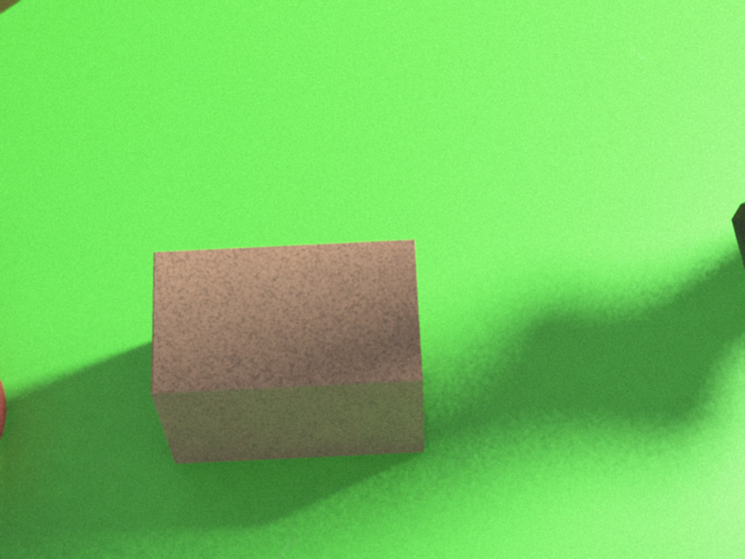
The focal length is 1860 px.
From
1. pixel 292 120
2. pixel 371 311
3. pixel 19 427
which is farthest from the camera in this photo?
pixel 292 120

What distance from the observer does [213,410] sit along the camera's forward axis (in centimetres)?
82.4

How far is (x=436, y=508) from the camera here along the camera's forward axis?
2.843ft

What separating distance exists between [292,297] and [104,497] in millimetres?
140

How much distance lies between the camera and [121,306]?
91.9cm

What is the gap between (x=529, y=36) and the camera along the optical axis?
98.4cm

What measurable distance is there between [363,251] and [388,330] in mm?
41

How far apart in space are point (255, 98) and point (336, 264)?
0.565ft

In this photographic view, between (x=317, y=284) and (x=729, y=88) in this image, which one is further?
(x=729, y=88)

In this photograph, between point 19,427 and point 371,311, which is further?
point 19,427

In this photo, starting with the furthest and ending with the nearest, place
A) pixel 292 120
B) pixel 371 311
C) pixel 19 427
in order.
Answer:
pixel 292 120, pixel 19 427, pixel 371 311

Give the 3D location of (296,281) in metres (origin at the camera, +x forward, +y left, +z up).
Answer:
(0.827, 0.034, -0.001)

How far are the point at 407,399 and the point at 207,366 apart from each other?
0.09 m

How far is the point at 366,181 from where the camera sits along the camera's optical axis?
37.28 inches

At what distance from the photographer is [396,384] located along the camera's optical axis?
0.81 m

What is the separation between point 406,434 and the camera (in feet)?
2.81

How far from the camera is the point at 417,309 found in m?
0.82

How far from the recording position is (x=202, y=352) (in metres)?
0.81

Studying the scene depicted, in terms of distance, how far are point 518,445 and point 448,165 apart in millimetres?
156

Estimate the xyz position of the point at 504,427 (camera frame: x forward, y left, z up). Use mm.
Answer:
(884, -62, -70)

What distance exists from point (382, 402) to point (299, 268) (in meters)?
0.07

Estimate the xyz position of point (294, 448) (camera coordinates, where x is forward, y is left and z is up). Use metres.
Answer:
(0.868, 0.036, -0.079)

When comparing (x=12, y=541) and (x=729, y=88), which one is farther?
(x=729, y=88)
